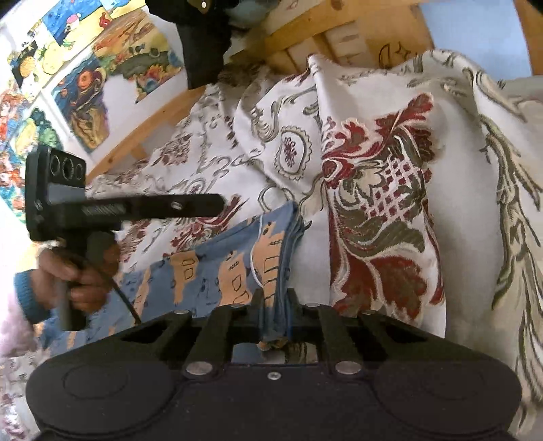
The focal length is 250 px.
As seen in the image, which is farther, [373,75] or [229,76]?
[229,76]

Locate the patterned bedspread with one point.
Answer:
[379, 204]

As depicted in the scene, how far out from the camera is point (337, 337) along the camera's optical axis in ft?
0.230

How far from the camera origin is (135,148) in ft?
2.736

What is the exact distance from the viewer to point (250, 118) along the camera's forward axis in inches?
15.91

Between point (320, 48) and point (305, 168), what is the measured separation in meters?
0.365

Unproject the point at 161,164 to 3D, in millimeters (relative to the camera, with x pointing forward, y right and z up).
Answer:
(631, -312, 195)

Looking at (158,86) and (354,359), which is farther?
(158,86)

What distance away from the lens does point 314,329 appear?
0.086m

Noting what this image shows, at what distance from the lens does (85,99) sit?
0.700 m

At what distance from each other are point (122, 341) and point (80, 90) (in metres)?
1.137

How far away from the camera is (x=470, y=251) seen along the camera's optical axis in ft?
0.266

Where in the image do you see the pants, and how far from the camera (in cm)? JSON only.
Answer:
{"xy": [217, 268], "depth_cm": 23.5}

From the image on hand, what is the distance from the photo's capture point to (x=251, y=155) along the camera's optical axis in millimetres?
374

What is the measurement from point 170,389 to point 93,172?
42.14 inches

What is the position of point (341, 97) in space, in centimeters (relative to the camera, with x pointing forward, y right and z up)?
(19.3, 5.8, 11.9)

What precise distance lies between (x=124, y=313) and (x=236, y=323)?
310 mm

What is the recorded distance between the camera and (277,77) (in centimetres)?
56.4

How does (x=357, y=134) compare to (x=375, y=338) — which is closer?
(x=375, y=338)
